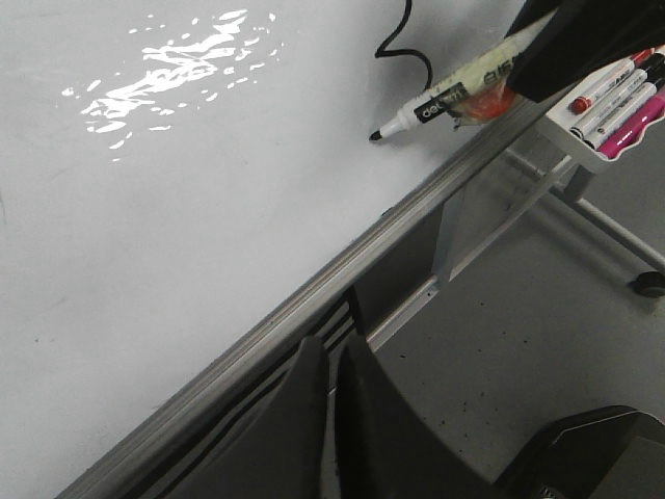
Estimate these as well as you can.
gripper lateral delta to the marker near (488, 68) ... 7.3 cm to the right.
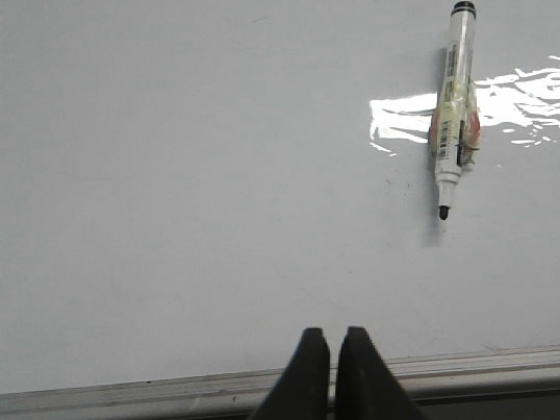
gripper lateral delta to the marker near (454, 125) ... 7.2 cm to the right.
